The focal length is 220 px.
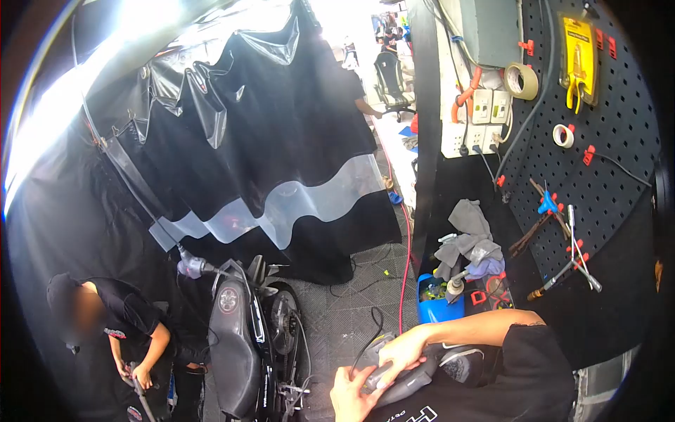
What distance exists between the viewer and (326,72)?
0.69 m

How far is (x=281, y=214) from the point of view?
4.081 ft

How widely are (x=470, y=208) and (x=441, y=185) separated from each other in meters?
0.19

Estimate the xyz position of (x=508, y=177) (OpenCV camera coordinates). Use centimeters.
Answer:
(58.6, -10.5, 57.0)

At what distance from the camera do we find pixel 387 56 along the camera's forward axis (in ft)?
9.20

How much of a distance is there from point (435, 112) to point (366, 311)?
1409 millimetres

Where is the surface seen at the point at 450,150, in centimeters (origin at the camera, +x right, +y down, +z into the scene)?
(37.7, -19.3, 64.4)

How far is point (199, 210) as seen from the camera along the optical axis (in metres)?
1.10

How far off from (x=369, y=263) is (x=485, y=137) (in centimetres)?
140.8

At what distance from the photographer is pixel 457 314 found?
3.372ft

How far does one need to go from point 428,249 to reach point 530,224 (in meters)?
0.71

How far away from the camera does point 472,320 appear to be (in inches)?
11.85

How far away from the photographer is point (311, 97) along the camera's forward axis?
0.74m

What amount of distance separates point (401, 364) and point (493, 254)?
617 millimetres

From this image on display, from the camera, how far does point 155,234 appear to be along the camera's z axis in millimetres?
1179

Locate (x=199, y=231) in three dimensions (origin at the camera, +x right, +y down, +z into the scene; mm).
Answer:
(-1072, 183, 1401)

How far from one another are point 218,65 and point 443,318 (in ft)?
5.38

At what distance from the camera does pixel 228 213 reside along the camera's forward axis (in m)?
2.00
